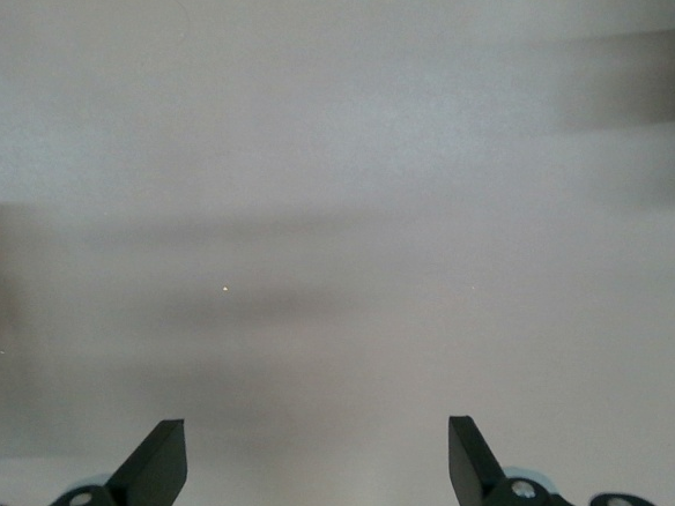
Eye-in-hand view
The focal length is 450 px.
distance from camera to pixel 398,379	0.58 meters
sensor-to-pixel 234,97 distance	0.53 meters
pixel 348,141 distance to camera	0.53 meters
